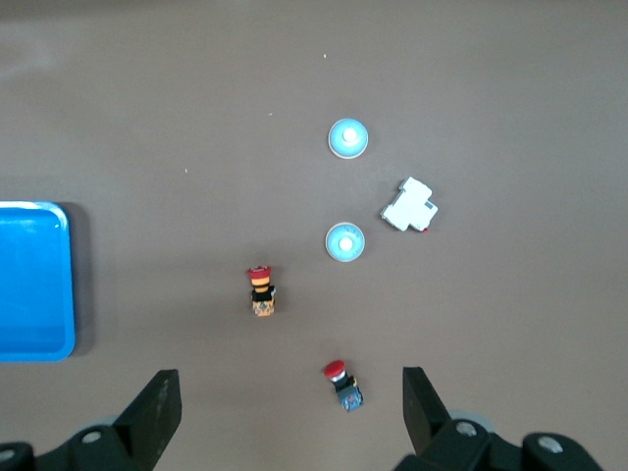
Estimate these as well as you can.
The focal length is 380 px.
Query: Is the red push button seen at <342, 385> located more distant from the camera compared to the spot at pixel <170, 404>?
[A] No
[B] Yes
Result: B
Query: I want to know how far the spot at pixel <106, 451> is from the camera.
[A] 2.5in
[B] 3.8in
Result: B
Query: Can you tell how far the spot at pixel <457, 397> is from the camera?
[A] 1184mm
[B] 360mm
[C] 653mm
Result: C
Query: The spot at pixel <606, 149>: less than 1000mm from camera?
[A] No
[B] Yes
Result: B
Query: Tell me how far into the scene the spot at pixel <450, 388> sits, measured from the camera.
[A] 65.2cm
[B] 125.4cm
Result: A
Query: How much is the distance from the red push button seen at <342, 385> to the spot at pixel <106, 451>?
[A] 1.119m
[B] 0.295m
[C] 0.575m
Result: C
